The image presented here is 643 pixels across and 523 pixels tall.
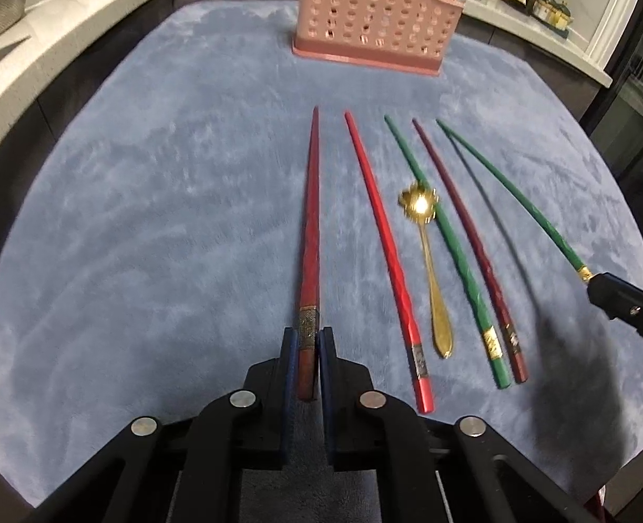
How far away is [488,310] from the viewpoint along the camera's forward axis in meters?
0.192

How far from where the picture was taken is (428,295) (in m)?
0.192

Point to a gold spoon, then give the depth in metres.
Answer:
[430,273], 0.198 metres

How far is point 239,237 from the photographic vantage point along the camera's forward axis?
0.628 ft

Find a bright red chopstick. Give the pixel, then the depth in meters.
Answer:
(388, 247), 0.199 meters

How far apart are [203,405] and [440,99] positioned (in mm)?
356

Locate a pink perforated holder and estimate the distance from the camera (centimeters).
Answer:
[375,10], 26.0 centimeters

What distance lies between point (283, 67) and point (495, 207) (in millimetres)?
249

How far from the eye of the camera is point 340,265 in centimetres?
19.2

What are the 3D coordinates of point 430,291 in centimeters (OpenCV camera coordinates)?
(6.8, 1.9, 19.3)

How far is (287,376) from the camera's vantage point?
93 mm

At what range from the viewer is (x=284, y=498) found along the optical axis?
12.7 cm

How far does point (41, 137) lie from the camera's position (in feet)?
0.819

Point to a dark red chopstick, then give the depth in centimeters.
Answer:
(312, 225), 19.9 centimeters

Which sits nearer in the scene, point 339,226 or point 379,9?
point 339,226

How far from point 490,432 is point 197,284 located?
15.9cm

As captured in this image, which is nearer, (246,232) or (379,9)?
(246,232)

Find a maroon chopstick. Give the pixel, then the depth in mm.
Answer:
(484, 259), 206 mm

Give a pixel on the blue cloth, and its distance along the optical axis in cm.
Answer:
[149, 225], 18.6 cm

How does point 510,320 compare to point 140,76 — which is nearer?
point 510,320

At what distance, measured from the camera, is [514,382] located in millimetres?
169

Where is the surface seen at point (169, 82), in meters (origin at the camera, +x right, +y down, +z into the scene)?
(-0.152, -0.180, 0.264)

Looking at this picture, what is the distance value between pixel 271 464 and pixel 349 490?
9.6cm
